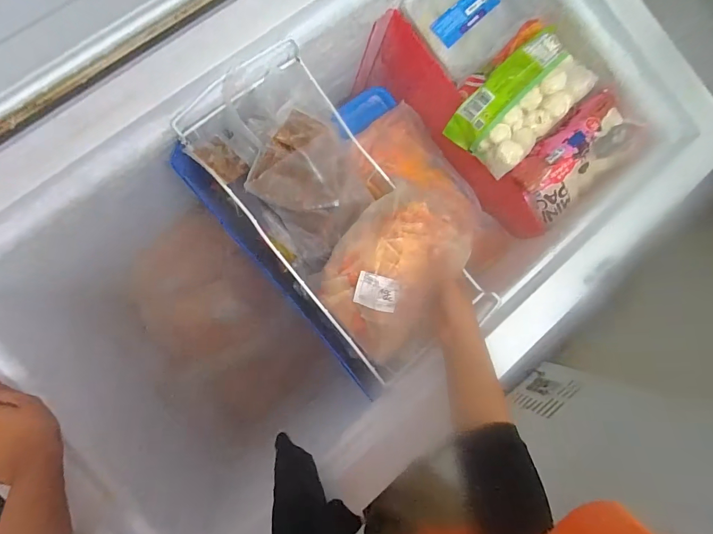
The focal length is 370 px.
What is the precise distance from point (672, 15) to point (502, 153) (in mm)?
1264

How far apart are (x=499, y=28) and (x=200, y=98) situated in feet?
1.760

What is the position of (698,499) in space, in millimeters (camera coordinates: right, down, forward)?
(737, 506, 817)

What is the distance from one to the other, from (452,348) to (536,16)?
1.978ft

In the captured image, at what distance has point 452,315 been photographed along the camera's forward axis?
48.3 cm

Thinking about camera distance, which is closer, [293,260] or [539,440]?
[293,260]

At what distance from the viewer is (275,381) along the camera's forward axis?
826 mm

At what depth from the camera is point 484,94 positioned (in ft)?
1.971

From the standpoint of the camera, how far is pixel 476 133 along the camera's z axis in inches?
24.17

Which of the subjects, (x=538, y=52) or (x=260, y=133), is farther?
(x=538, y=52)

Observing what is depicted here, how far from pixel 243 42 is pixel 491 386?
0.537 metres

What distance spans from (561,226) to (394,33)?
0.448 m

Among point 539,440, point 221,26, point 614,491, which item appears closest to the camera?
point 221,26

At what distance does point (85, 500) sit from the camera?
1.325 ft

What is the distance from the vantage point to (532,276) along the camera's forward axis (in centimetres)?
56.2

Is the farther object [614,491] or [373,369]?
[614,491]

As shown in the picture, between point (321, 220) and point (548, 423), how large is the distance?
1017mm

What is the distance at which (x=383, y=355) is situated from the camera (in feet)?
1.790

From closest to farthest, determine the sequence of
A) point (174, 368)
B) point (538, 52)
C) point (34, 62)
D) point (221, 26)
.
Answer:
1. point (34, 62)
2. point (221, 26)
3. point (538, 52)
4. point (174, 368)

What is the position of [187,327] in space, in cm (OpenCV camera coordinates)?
(-36.9, 13.4, 79.4)

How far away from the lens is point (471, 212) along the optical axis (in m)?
0.756

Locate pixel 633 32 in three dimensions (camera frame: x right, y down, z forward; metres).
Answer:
(0.445, -0.376, 0.631)

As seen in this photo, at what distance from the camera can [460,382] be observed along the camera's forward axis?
0.463m
